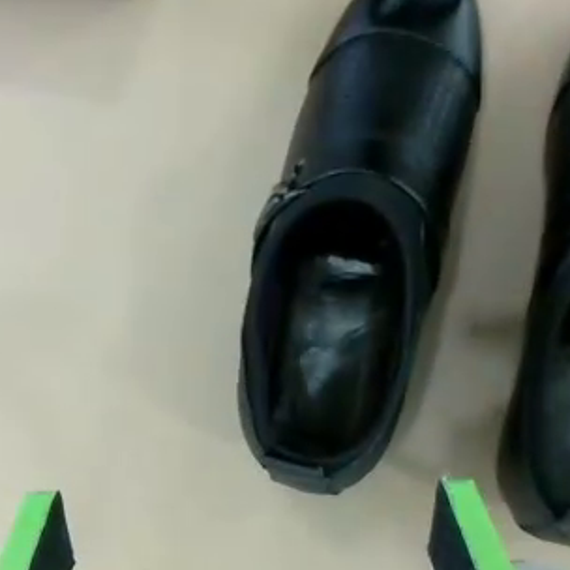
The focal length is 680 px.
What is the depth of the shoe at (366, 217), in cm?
28.0
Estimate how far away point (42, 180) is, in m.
0.39
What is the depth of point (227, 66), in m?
0.36
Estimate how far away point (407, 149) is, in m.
0.27
